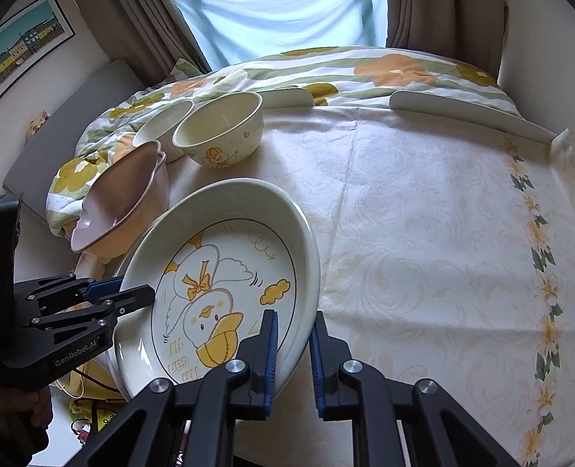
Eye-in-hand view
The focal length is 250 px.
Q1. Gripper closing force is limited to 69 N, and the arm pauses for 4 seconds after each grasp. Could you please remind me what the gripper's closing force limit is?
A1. 69 N

Q2. Not the pixel distance, the real one: how far is the spot at pixel (388,152) from the spot at pixel (333,167)?
A2. 6.2 centimeters

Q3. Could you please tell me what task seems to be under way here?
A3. A robot gripper seems to be handling dishes on a table.

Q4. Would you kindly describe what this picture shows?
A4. Black gripper fingers reach over a cloth-covered table towards a white dish with a cartoon animal design, with several bowls and a patterned cloth behind it.

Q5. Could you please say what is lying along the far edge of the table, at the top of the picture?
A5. It is a patterned cloth with green, orange and yellow shapes.

